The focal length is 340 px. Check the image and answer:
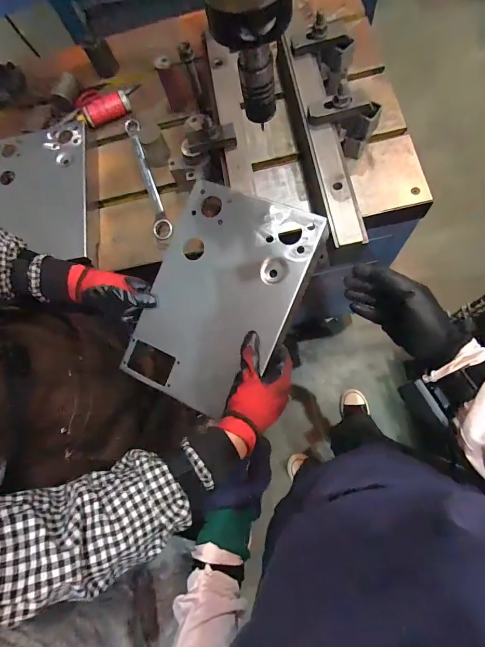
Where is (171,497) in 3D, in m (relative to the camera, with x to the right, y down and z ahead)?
(-0.073, 0.178, 0.352)

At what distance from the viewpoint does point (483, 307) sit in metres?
0.769

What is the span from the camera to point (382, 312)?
18.19 inches

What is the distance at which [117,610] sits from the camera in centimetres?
49.0

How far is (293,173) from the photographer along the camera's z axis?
63.5cm

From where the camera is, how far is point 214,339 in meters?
0.483

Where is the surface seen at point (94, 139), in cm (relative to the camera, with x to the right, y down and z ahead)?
(-30.9, -38.5, 72.0)

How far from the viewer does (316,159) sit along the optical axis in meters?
0.551

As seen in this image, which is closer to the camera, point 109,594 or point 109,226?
point 109,594

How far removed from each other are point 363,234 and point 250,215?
0.171 meters

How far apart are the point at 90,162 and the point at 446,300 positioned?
1.518m

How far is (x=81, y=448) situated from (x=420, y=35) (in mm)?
2127

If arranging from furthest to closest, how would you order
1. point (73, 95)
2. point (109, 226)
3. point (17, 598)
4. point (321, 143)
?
point (73, 95), point (109, 226), point (321, 143), point (17, 598)

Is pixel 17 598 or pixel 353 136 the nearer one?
pixel 17 598

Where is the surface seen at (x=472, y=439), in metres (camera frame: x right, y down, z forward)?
(0.232, 0.116, 0.346)

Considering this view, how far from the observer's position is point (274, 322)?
1.517ft

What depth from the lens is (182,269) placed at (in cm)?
49.1

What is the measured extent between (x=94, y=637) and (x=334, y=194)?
2.244 ft

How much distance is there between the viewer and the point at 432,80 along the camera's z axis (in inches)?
61.61

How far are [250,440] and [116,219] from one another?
1.514 feet

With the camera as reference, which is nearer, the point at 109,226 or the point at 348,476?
the point at 348,476

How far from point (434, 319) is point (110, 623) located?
576 millimetres

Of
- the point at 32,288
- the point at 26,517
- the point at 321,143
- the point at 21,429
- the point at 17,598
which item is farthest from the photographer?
the point at 321,143
